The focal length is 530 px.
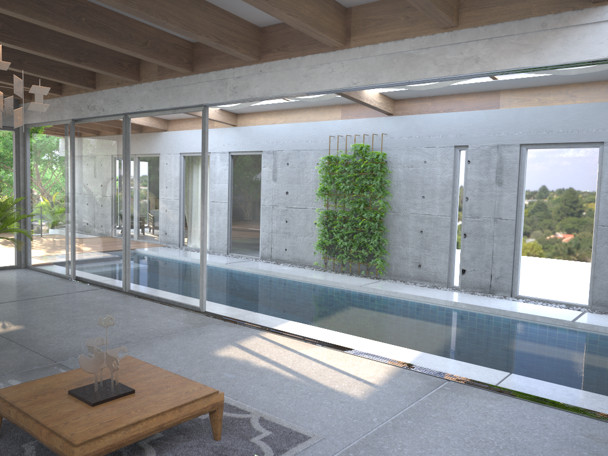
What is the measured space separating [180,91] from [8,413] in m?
4.76

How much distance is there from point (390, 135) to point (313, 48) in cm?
456

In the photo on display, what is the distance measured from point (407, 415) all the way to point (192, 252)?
4048 millimetres

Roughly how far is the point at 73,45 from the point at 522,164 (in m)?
6.77

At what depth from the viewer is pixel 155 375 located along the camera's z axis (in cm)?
376

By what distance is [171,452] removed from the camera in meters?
3.36

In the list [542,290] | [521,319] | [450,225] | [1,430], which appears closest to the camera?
[1,430]

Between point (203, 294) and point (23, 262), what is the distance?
201 inches

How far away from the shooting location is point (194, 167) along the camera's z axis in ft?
23.2

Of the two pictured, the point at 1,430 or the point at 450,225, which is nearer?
the point at 1,430

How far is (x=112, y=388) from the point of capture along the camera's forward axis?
3.39 meters

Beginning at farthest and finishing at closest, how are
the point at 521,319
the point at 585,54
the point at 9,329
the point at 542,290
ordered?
1. the point at 542,290
2. the point at 521,319
3. the point at 9,329
4. the point at 585,54

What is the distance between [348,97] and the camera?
8773 millimetres

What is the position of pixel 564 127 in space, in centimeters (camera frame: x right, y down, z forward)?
(395, -151, 796)

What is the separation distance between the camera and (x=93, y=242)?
28.7 feet

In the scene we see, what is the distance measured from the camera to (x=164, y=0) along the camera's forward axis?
496 cm

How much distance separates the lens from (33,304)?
7258 millimetres

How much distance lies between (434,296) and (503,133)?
9.39ft

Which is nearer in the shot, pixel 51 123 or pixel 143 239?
pixel 143 239

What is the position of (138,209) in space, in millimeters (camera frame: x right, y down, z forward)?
(-2497, -281, 7923)

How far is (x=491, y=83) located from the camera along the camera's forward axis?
828 centimetres

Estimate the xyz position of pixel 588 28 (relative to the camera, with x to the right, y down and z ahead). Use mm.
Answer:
(2128, -1492, 3944)

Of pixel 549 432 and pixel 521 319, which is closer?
pixel 549 432
